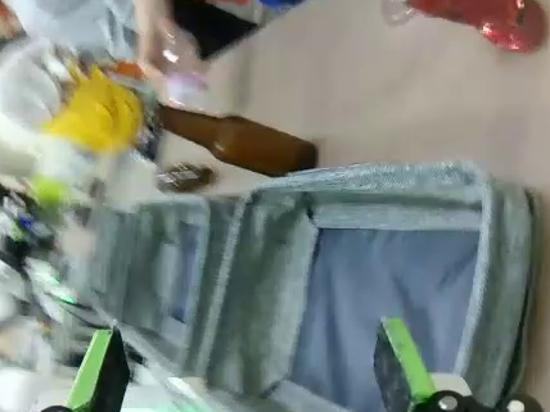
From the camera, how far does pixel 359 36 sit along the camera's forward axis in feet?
1.713

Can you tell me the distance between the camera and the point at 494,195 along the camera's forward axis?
0.812ft

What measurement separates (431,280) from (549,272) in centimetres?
9.8

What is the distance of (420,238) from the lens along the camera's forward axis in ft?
1.196

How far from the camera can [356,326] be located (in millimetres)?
402

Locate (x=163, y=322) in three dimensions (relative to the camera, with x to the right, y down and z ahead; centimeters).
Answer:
(-18.3, 19.5, 74.4)

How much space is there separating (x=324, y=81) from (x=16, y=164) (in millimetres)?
5508

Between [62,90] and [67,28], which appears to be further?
[62,90]

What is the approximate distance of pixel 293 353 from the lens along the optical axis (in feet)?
1.505

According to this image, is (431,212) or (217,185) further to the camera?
(217,185)

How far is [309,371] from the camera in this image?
0.435 meters

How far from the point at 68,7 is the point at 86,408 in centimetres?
138.4

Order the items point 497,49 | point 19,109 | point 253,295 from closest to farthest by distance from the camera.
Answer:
point 497,49 → point 253,295 → point 19,109

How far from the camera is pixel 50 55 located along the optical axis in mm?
2528

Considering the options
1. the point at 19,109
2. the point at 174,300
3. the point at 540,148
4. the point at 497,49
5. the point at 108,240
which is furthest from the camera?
the point at 19,109

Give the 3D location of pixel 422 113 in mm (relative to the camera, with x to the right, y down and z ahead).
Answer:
(136, -85, 410)

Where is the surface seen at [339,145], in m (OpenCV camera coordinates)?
(0.072, -0.066, 0.505)

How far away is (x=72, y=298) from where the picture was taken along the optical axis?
2.247 meters

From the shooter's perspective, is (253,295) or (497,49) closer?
(497,49)

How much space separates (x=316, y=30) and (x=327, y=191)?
29.3cm

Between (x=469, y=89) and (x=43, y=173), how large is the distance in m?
5.669

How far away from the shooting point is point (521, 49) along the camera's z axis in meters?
0.318

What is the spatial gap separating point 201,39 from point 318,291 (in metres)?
1.119
